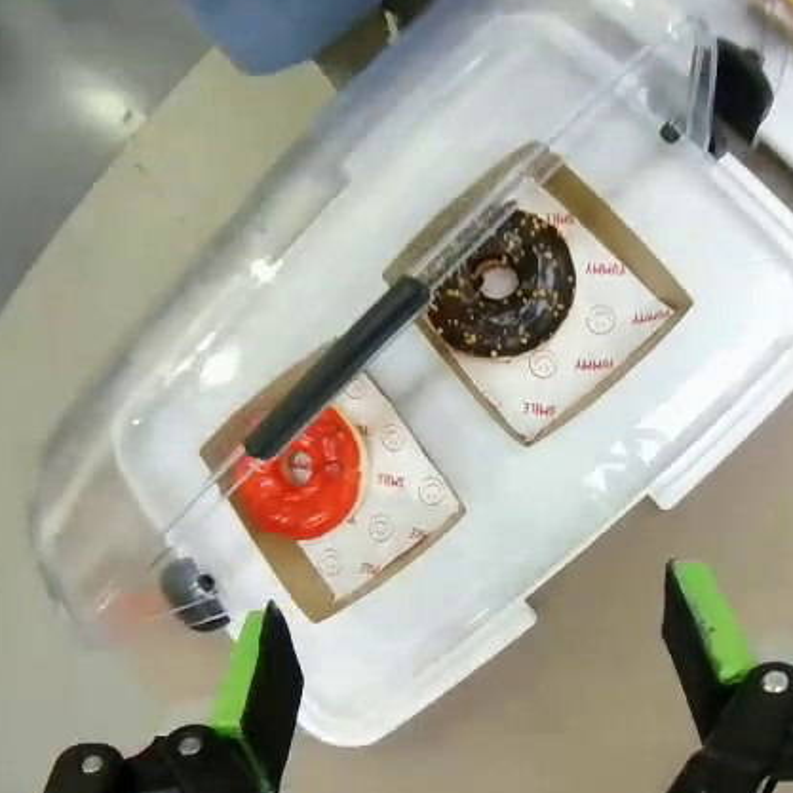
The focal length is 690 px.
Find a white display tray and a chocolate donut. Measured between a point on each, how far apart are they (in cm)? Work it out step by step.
White display tray: at (765, 286), depth ≈ 37.5 cm
Chocolate donut: at (478, 324), depth ≈ 40.9 cm
Difference across the image ≈ 17.5 cm
Depth difference = 40.9 - 37.5 = 3.4 cm
Straight-line distance = sqrt(difference across the image^2 + depth difference^2) = sqrt(17.5^2 + 3.4^2) = 17.8 cm
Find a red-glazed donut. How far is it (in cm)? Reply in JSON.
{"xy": [295, 508], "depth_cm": 43.4}
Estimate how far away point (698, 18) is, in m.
0.232
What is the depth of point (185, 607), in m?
0.437
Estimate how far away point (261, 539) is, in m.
0.451
